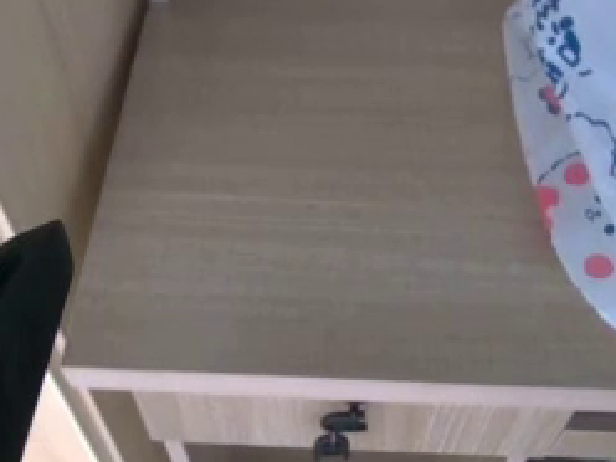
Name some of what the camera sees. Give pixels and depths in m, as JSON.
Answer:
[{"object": "drawer", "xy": [339, 425], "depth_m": 0.515}, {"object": "bench", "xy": [309, 165], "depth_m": 0.575}]

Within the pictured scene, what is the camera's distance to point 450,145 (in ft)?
1.929

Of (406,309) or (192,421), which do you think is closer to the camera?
(406,309)

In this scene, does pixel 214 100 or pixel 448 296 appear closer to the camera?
pixel 448 296

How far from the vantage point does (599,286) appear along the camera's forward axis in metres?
0.472

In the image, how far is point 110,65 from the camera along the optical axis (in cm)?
62.1

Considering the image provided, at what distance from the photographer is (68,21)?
21.00 inches

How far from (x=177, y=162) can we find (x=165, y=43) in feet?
0.405

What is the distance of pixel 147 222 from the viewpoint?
1.776 feet

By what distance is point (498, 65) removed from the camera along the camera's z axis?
64.0 centimetres

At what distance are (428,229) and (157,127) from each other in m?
0.206

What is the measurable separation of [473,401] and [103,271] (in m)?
0.242

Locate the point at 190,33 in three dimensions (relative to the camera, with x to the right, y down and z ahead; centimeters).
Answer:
(-9.4, -15.3, 65.4)

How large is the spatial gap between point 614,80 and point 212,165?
0.263m

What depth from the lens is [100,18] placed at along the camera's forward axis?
1.934ft

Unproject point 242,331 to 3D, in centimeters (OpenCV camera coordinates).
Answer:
(-4.1, 6.1, 49.3)

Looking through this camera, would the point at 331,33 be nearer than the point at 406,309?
No

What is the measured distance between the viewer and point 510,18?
62.9 centimetres
